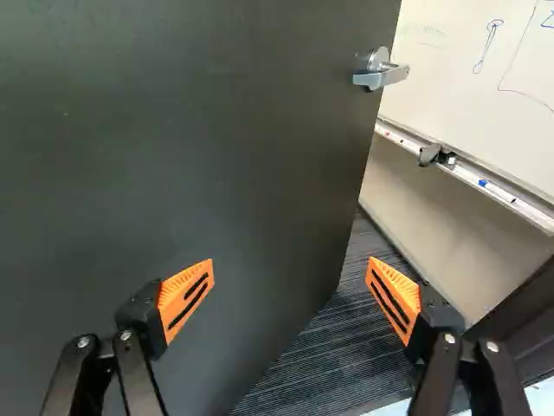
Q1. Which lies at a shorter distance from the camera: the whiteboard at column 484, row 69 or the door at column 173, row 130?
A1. door

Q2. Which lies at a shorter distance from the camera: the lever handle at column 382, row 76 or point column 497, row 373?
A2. point column 497, row 373

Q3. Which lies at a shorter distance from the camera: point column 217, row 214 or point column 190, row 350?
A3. point column 217, row 214

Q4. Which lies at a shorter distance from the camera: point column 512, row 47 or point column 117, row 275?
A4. point column 117, row 275

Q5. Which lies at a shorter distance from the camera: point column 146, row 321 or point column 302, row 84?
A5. point column 146, row 321

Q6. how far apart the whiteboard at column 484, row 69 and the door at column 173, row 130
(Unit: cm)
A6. 93.4

